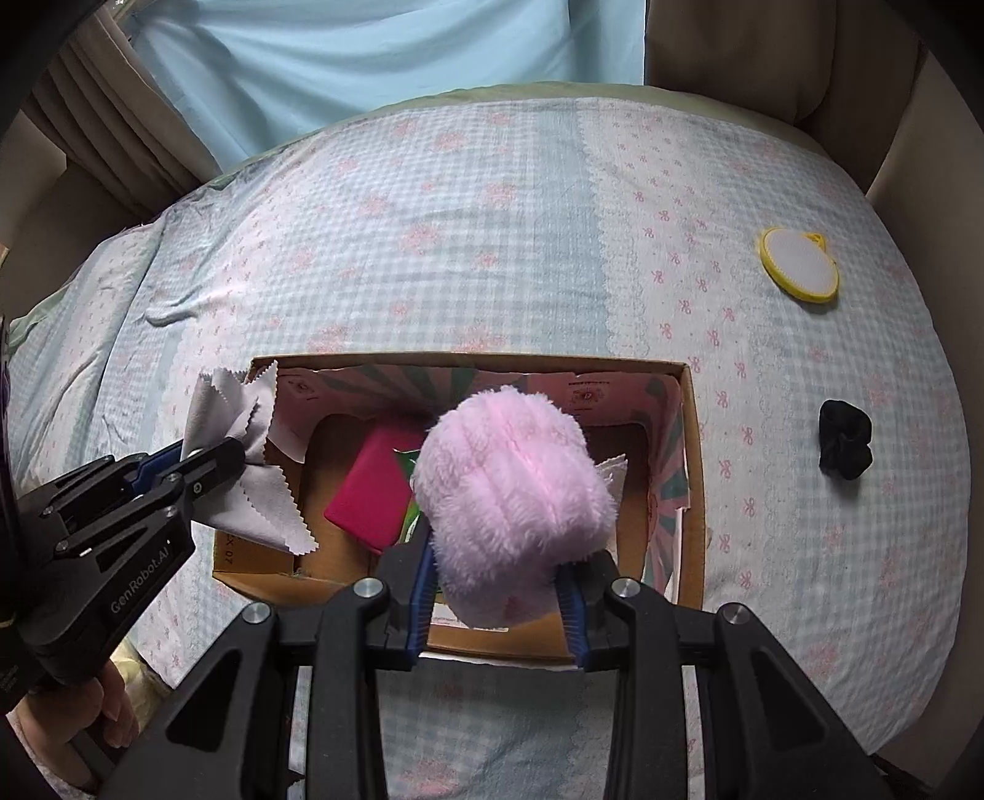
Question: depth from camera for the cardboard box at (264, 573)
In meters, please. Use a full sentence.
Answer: The depth of the cardboard box at (264, 573) is 0.249 m.

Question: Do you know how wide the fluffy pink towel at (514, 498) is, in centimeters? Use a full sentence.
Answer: Side to side, the width of the fluffy pink towel at (514, 498) is about 4.7 cm.

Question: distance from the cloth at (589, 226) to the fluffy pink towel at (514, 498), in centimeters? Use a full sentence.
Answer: The direct distance between the cloth at (589, 226) and the fluffy pink towel at (514, 498) works out to 36.8 cm.

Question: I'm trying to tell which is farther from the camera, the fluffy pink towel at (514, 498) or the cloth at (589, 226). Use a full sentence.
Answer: Given the fluffy pink towel at (514, 498) and the cloth at (589, 226), the farther one from the lens is the cloth.

